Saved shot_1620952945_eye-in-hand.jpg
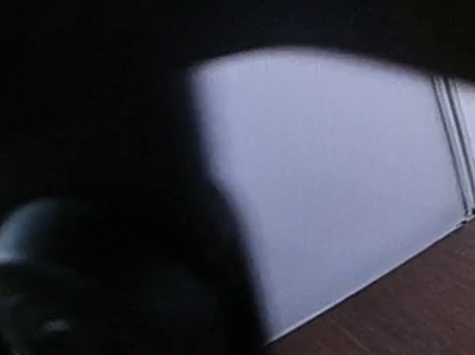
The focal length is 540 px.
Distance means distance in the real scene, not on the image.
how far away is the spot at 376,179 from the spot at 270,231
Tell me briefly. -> About 0.185 metres.
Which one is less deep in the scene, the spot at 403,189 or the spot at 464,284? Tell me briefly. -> The spot at 464,284.
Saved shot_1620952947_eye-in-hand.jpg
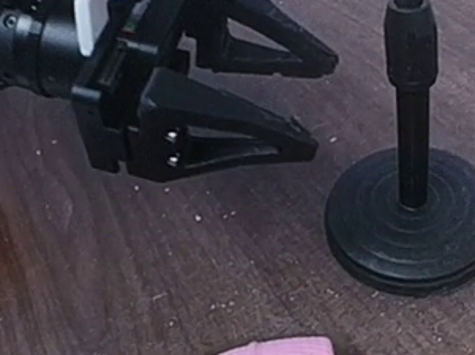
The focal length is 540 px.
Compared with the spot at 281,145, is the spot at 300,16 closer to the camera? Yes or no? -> no
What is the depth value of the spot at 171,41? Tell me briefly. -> Somewhere near 0.226 metres.
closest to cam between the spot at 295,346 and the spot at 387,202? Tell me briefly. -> The spot at 295,346, I think.
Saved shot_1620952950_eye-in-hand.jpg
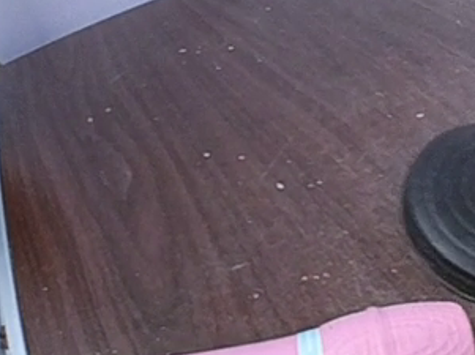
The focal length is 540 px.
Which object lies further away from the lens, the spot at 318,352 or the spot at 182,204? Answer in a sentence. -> The spot at 182,204 is farther.
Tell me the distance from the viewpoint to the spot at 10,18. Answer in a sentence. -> It's roughly 0.592 metres from the lens.
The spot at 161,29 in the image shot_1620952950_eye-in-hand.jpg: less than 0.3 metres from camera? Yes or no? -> no
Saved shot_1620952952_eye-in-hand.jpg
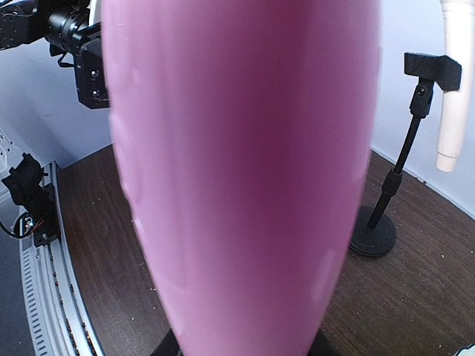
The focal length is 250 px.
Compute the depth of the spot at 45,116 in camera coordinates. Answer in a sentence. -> It's about 0.533 metres away.
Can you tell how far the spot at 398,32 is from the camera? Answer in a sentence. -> I'd say 0.411 metres.
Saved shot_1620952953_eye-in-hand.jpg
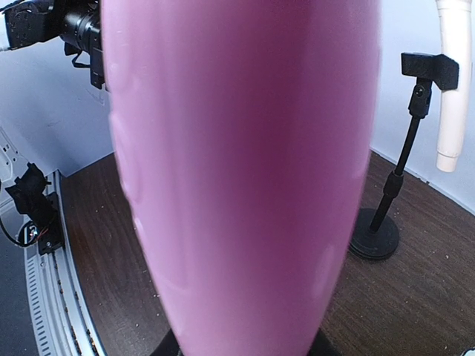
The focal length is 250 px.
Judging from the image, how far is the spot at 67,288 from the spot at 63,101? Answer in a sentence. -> I'd say 0.484 metres.
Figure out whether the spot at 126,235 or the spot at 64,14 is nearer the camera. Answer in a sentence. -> The spot at 64,14 is closest.
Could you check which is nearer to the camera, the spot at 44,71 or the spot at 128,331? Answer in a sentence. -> The spot at 128,331 is in front.
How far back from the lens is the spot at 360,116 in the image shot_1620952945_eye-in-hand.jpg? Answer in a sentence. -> The spot at 360,116 in the image shot_1620952945_eye-in-hand.jpg sits about 0.767 metres away.
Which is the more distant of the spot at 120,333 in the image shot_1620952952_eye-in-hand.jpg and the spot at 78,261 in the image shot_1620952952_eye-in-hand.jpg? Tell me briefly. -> the spot at 78,261 in the image shot_1620952952_eye-in-hand.jpg
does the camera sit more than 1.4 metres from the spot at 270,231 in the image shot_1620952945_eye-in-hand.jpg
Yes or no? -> no
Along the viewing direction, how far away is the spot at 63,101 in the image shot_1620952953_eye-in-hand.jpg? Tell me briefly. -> Close to 0.548 metres.
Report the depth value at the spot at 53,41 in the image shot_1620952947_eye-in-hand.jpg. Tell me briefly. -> Depth: 0.224 metres.
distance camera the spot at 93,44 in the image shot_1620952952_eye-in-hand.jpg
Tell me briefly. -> About 0.157 metres from the camera.
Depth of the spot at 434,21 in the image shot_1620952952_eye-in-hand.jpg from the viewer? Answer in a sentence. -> It's roughly 0.334 metres from the lens.
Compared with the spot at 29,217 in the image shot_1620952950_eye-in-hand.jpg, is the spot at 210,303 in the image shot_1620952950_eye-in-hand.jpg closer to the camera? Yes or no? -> yes
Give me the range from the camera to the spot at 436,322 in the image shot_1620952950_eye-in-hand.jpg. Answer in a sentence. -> It's about 0.192 metres away.
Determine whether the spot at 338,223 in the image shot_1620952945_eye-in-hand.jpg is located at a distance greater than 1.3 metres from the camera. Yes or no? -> no
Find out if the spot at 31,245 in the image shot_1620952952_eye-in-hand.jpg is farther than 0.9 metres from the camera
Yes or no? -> no
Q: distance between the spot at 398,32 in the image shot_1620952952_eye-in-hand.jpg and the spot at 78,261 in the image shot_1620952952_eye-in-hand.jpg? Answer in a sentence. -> I'd say 0.802 metres.
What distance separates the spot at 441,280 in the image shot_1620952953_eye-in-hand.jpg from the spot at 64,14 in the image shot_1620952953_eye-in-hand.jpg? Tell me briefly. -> About 0.670 metres apart.
